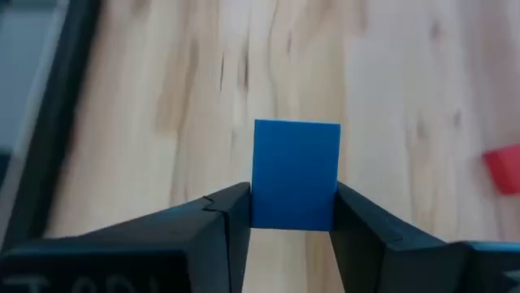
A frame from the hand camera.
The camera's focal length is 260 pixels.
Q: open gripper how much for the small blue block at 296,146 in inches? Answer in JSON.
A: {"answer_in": 1.2}
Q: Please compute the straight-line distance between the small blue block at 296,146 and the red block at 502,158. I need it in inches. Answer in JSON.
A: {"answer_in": 6.4}
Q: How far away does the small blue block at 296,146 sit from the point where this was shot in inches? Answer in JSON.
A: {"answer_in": 3.9}
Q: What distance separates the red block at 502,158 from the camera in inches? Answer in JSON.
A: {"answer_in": 6.8}
